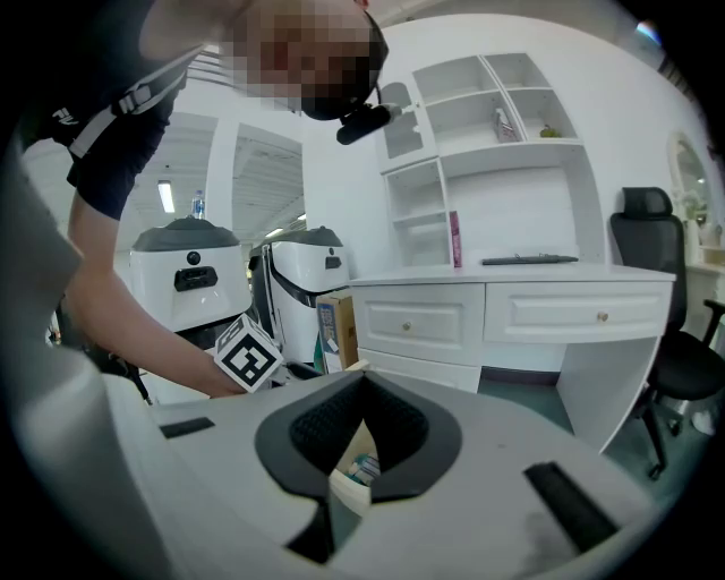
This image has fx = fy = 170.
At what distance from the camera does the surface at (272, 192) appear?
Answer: Roughly 332.3 centimeters.
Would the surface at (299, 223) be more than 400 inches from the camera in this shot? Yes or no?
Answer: No.
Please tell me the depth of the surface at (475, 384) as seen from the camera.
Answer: Maybe 38.2 centimeters.
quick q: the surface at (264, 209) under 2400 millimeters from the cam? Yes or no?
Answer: No.
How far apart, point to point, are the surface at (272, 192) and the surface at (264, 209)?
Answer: About 108.6 centimeters apart.
